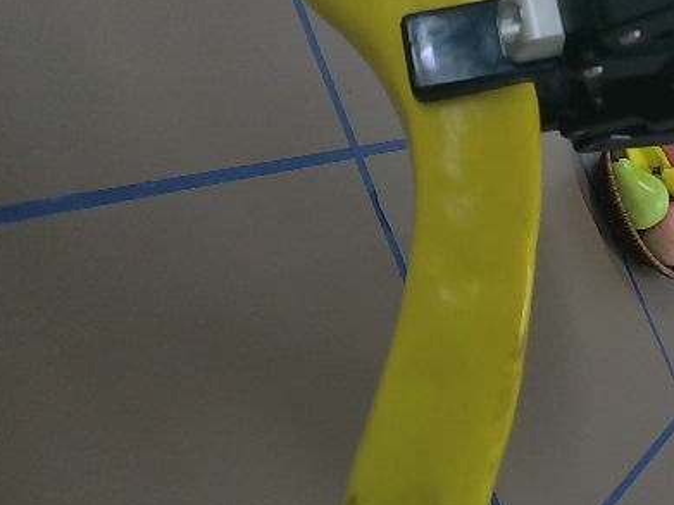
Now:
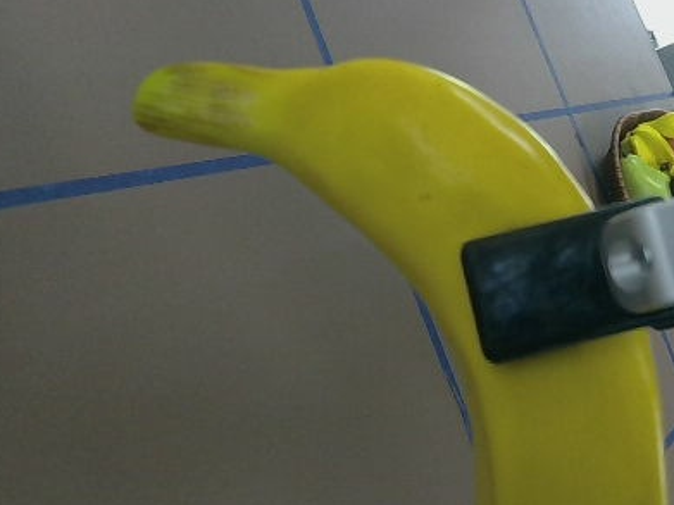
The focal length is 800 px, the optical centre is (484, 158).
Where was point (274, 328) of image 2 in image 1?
[275, 331]
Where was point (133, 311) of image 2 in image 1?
[138, 316]
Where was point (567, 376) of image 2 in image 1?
moved
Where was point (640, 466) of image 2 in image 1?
moved
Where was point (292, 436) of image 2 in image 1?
[292, 437]
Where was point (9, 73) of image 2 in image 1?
[16, 87]
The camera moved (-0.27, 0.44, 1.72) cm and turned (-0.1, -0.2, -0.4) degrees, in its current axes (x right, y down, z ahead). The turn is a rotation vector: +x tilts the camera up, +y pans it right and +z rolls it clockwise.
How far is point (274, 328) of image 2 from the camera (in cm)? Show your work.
Match in image 1: (275, 331)
Lens distortion: small
With the camera's turn undone = (275, 331) rotated by (0.1, 0.2, 0.4) degrees = (277, 328)
Parallax in x = 277 − 274 = 3 px, too small to triangulate
Depth ≈ 54.5 cm
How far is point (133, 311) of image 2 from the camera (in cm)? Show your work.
Match in image 1: (138, 316)
Lens distortion: small
With the camera's turn undone = (138, 316) rotated by (0.1, 0.2, 0.4) degrees = (140, 312)
Parallax in x = 140 − 133 = 7 px, too small to triangulate
Depth ≈ 47.2 cm
